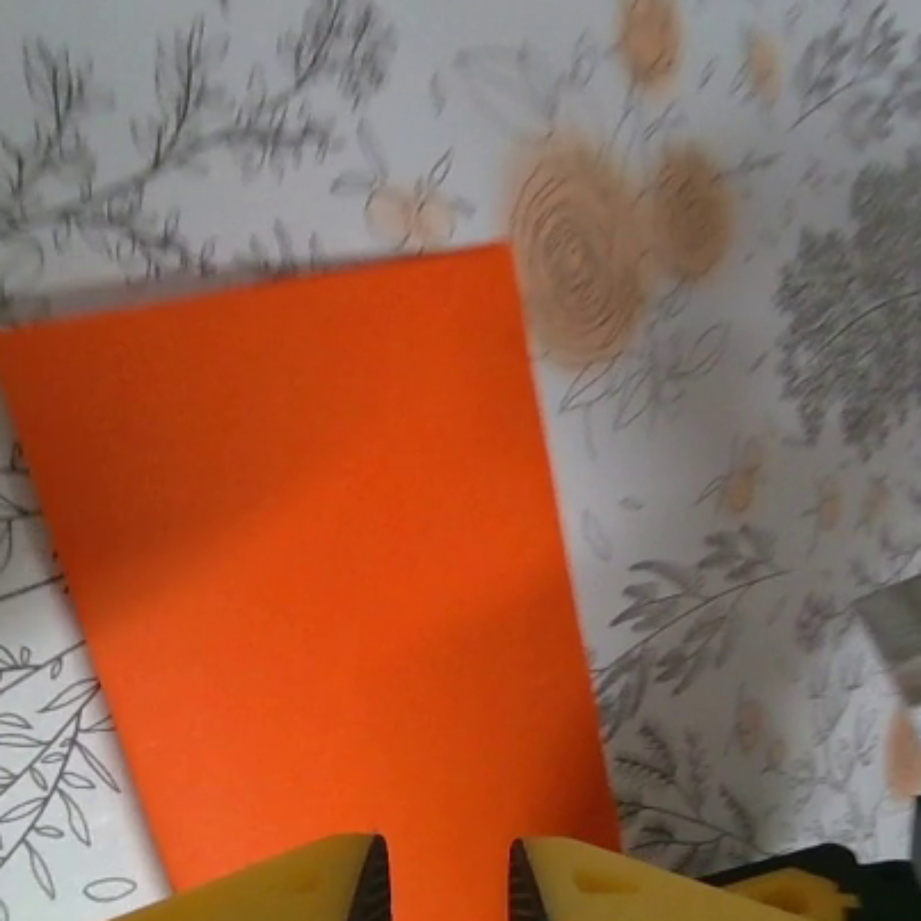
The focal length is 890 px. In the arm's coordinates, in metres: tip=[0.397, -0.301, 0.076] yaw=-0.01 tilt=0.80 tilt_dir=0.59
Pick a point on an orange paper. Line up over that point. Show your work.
Orange paper: at (295, 481)
Spot straight below the gripper: (211, 768)
Offset right in the image ≈ 0.015 m
Offset up in the image ≈ 0.044 m
Image right, in the arm's axes = (cos(yaw), sin(yaw)) = (cos(-0.01), sin(-0.01)) = (1.000, -0.010)
Image up, in the arm's axes = (-sin(yaw), cos(yaw)) = (0.010, 1.000)
Move = offset right · image right + offset up · image up = 0.015 · (1.000, -0.010) + 0.044 · (0.010, 1.000) = (0.015, 0.044) m
Target = tip + move = (0.397, -0.301) + (0.015, 0.044) = (0.412, -0.257) m
Distance to move = √(0.015² + 0.044²) = 0.046 m
Lined up already (within 0.02 m)? 0.046 ≥ 0.02, so no
